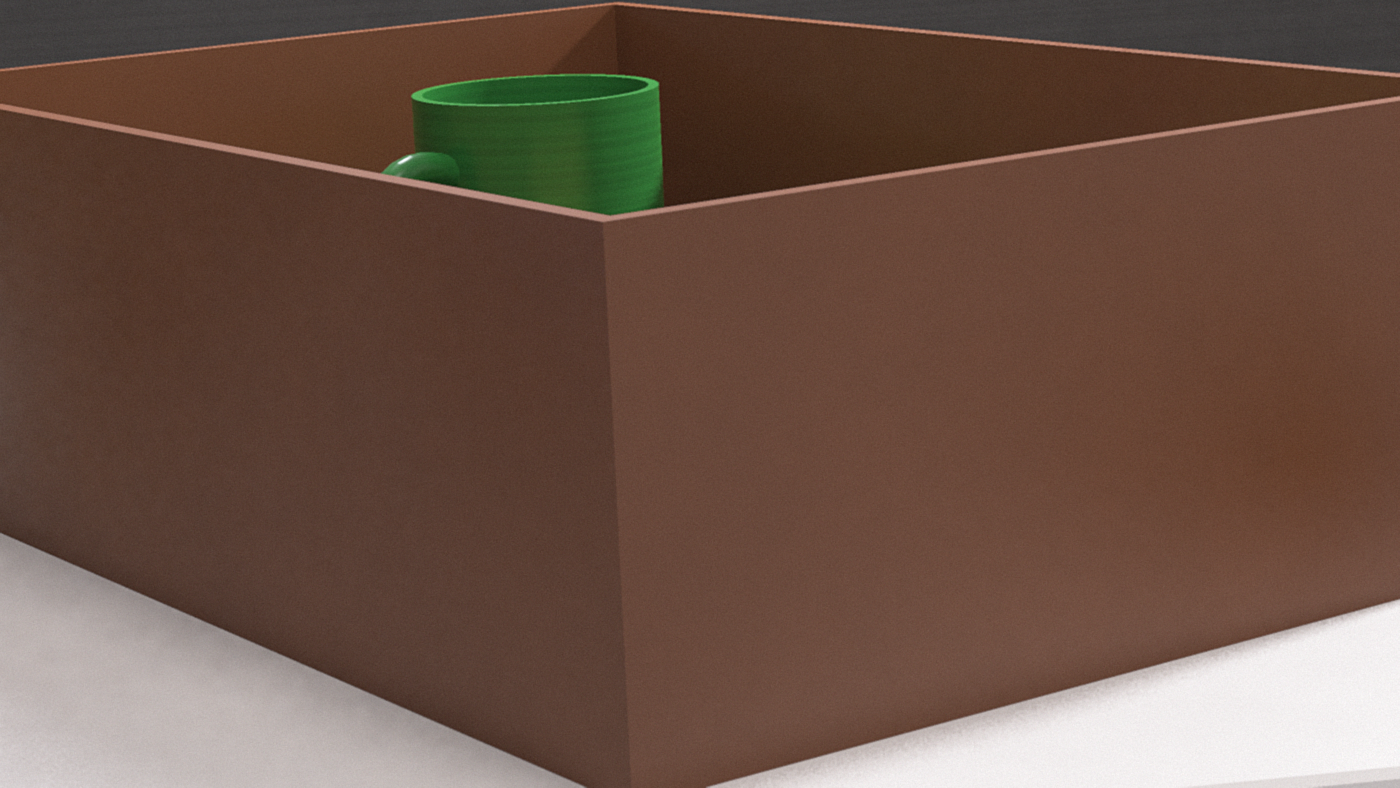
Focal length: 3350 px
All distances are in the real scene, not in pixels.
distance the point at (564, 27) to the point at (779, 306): 422 millimeters
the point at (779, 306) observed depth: 681 millimeters
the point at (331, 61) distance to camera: 1039 millimeters
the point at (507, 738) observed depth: 715 millimeters
